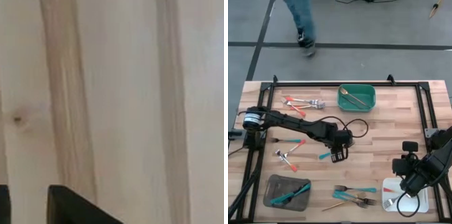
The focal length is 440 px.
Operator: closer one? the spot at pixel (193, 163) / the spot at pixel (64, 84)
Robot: The spot at pixel (64, 84)
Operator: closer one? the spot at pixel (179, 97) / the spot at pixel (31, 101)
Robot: The spot at pixel (31, 101)
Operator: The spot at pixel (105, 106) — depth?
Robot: Approximately 298 mm
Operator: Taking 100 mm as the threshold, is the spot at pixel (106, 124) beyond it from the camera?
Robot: Yep
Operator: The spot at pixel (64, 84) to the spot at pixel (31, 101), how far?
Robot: Approximately 24 mm
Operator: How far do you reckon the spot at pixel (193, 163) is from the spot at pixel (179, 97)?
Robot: Approximately 48 mm
